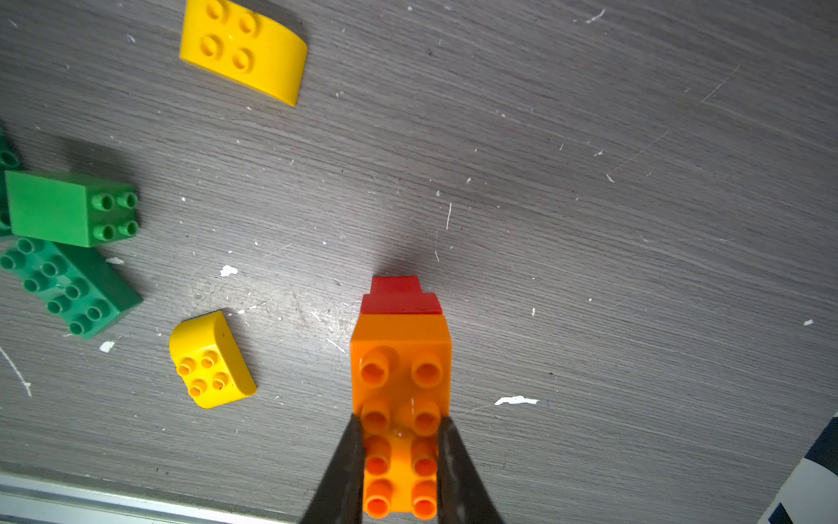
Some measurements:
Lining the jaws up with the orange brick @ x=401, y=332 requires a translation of 0.001m left and 0.031m up.
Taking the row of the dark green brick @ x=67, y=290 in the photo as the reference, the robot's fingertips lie below it.
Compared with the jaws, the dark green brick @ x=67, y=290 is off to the left.
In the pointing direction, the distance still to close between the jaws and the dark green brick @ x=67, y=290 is 0.082m.
